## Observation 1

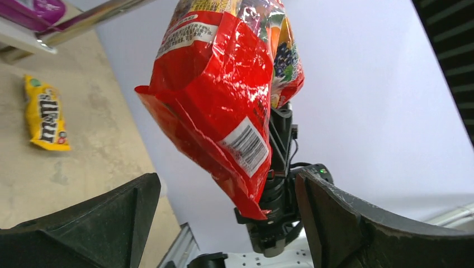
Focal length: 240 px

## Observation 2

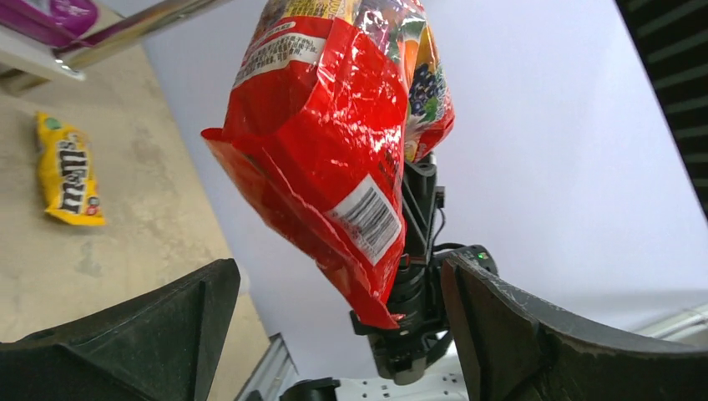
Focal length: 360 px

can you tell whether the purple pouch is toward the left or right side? Left.
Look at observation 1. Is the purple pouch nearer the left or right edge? Left.
